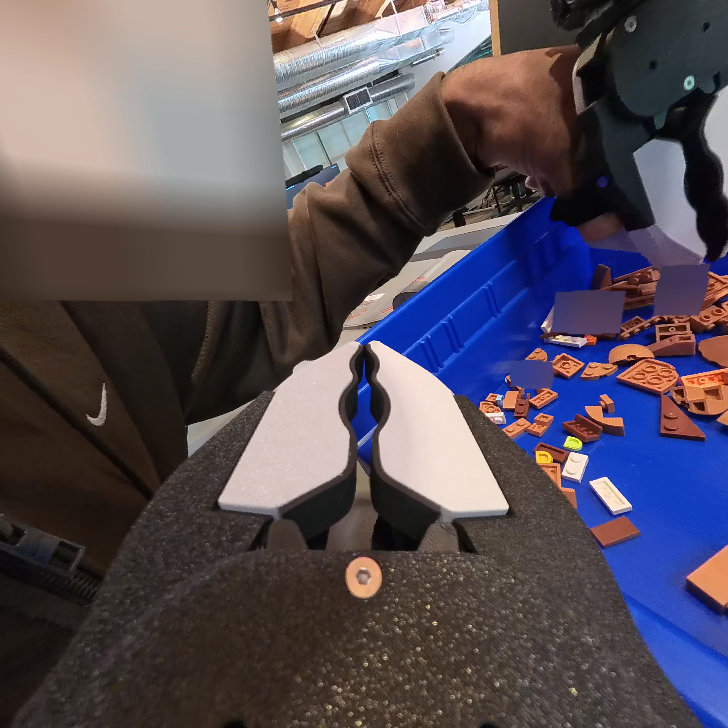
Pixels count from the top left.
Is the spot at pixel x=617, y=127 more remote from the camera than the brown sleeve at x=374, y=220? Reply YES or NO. NO
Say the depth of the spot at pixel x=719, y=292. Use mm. About 202 millimetres.
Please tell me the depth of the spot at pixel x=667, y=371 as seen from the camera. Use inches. That's 7.1 inches.
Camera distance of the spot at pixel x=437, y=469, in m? About 0.073 metres.
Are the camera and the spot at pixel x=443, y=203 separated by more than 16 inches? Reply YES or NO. NO
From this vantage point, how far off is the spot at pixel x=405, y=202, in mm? Depth: 242 millimetres.
